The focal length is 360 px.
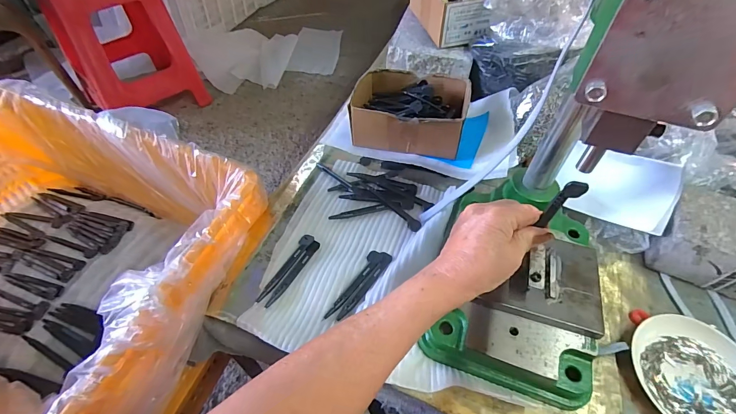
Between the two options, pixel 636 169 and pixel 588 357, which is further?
pixel 636 169

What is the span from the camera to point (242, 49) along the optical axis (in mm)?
1532

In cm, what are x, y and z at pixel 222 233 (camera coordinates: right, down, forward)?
(-16.8, 3.0, 42.1)

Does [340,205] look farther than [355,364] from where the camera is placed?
Yes

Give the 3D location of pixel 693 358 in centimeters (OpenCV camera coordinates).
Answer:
(33.0, 15.4, 36.5)

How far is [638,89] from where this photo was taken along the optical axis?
7.92 inches

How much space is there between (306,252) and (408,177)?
0.18 metres

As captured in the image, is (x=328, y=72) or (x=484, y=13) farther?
(x=328, y=72)

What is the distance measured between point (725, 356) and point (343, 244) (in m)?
0.41

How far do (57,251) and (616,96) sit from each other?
715 mm

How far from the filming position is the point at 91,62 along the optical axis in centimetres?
104.3

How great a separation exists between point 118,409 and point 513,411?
35.7 cm

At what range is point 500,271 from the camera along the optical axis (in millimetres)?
303

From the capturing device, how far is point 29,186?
0.62 metres

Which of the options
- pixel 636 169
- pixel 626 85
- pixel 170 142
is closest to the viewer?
pixel 626 85

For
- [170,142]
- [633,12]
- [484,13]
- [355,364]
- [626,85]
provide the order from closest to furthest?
[633,12] < [626,85] < [355,364] < [170,142] < [484,13]

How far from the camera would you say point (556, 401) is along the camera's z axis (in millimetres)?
330

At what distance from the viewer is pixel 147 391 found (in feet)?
1.17

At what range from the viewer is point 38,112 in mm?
539

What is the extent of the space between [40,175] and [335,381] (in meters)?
0.68

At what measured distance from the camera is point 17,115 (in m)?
0.52

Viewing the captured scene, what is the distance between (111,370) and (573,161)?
54.2cm

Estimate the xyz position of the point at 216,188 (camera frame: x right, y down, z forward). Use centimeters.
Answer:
(-20.1, -2.5, 48.6)
